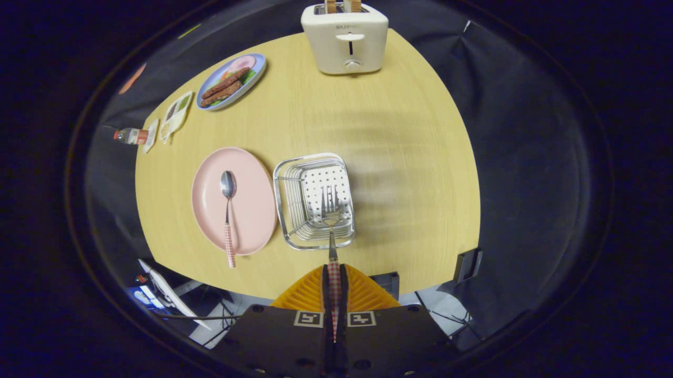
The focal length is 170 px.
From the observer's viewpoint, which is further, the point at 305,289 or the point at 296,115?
the point at 296,115

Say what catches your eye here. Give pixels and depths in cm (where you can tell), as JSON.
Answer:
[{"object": "bottle", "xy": [128, 136]}, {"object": "fork", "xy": [331, 220], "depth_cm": 26.2}, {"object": "tabletop", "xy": [399, 173], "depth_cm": 26.2}, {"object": "holder", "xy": [287, 181]}]

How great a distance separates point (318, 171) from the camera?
26.2cm

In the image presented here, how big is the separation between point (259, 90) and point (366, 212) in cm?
35.5

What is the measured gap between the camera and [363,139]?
262mm

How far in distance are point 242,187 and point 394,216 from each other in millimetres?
268

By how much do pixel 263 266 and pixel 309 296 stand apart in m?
0.254

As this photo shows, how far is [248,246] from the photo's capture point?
10.35 inches

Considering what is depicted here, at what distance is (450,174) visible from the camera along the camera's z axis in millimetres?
259

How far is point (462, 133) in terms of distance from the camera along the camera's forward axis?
0.834 ft

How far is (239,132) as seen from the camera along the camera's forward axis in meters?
0.267

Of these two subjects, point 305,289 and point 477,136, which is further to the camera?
point 477,136

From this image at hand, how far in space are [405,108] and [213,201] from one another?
1.379ft

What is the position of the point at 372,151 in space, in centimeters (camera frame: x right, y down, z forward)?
(5.0, -7.3, 26.2)

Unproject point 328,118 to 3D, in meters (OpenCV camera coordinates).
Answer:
(-0.021, -0.142, 0.262)

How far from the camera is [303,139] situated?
0.868ft

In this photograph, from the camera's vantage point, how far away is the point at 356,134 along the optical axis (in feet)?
0.858
